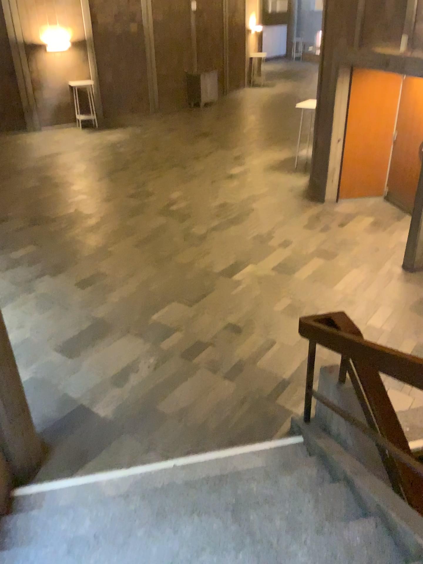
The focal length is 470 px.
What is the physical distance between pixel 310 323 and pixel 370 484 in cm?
101

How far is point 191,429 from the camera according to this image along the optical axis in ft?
11.6

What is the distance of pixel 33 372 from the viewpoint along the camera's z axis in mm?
4160

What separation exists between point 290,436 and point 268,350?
42.9 inches

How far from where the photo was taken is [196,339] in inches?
180

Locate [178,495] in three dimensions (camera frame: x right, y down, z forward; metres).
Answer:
(-0.19, 1.28, 2.72)

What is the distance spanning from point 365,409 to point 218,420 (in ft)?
3.76

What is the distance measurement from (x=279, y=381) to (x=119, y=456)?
4.84 feet

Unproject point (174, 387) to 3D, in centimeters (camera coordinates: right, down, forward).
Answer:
(-31, 95, 396)

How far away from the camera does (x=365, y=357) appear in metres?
2.24

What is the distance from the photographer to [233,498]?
264 cm

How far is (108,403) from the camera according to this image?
3.82m

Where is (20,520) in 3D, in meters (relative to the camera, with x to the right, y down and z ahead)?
(-1.10, 1.40, 2.69)

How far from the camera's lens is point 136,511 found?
2596mm

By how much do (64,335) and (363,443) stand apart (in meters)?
2.98

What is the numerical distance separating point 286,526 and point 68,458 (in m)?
1.67

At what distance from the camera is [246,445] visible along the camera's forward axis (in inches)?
133

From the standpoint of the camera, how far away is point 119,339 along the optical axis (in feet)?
15.1
